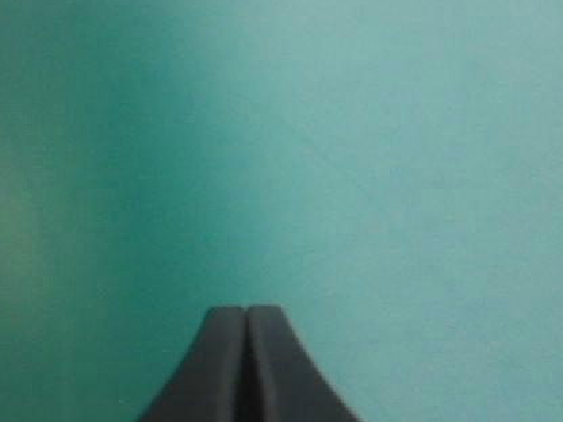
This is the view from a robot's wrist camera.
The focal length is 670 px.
Tell me the distance between the camera and the spot at pixel (x=500, y=319). In inches, please. No need to be exact. -> 17 inches.
camera to the spot at pixel (x=455, y=81) distance pls
In inches, please. No need to be exact. -> 20 inches.
how far apart the spot at pixel (x=532, y=2) and the spot at pixel (x=500, y=319)
In inches, please. No need to be exact. -> 10 inches.
What's the depth of the spot at pixel (x=219, y=154) in this frame (inches)? No need to be exact. -> 19 inches.
Can you measure the spot at pixel (x=456, y=336) to the spot at pixel (x=53, y=265) (inches)? No need to be exact. -> 11 inches.
Tell me the distance between the spot at pixel (x=455, y=81) and the spot at pixel (x=219, y=154). In inches, please. No need to be exact. -> 7 inches.
